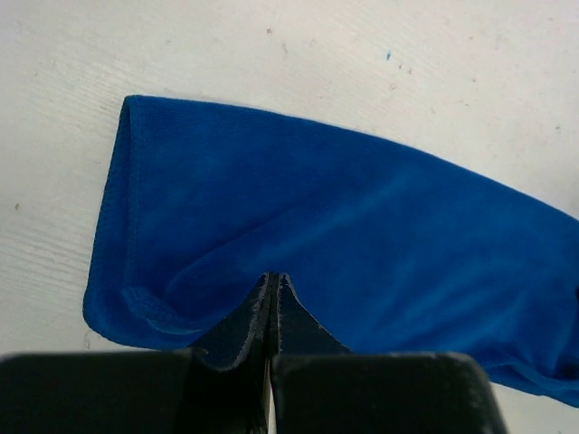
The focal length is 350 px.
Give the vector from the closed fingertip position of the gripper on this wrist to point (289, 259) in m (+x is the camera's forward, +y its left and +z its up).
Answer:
(0.068, -0.004, 0.000)

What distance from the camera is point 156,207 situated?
188 mm

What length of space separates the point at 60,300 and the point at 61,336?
1.9cm

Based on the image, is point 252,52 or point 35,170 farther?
point 252,52

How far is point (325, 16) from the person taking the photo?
206mm

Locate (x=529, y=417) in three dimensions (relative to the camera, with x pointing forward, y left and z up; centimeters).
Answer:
(29.8, -20.0, -16.9)

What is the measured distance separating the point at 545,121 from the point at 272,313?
0.920ft

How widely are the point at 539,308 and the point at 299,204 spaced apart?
239mm

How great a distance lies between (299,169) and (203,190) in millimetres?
58

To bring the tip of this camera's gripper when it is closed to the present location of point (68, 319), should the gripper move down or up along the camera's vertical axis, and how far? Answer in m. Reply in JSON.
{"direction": "down", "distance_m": 0.027}

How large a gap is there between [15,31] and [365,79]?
7.18 inches

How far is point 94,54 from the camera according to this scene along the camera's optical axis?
172 millimetres

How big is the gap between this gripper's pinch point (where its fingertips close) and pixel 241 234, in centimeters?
6.2

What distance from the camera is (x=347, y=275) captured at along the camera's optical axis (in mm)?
233

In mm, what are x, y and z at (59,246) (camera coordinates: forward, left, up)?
(176, 119, -13)

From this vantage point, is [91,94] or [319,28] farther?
[319,28]

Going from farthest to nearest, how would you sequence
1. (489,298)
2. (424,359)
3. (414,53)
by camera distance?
(489,298) → (414,53) → (424,359)

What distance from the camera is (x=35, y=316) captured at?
0.18 meters

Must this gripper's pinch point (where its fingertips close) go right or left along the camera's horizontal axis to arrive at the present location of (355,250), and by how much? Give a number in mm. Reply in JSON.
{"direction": "right", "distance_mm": 47}

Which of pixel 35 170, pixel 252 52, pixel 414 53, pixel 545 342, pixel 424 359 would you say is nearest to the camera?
pixel 424 359

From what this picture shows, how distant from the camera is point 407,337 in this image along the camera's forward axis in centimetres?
25.4

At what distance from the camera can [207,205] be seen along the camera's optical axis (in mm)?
195

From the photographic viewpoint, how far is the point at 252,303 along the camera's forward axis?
10.7 cm

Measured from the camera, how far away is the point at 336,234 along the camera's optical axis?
22.6 cm

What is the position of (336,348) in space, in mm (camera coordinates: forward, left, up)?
(73, -8, -27)

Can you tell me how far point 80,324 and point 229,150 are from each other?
0.12 metres

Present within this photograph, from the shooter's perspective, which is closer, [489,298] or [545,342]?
[489,298]
